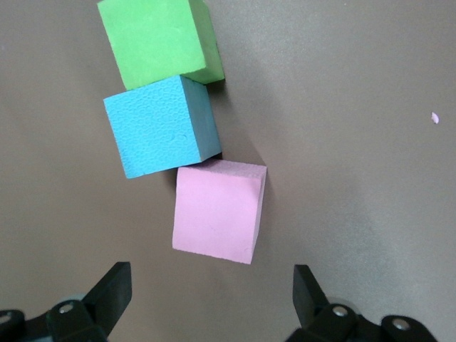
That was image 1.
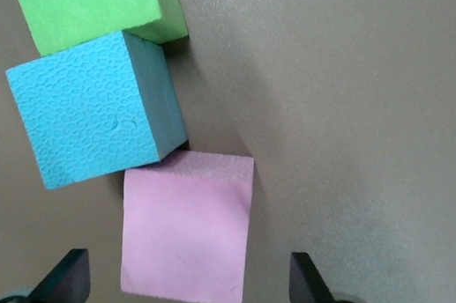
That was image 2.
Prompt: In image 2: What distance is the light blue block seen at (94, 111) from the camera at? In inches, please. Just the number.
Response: 6

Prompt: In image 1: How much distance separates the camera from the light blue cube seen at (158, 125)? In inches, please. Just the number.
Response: 7

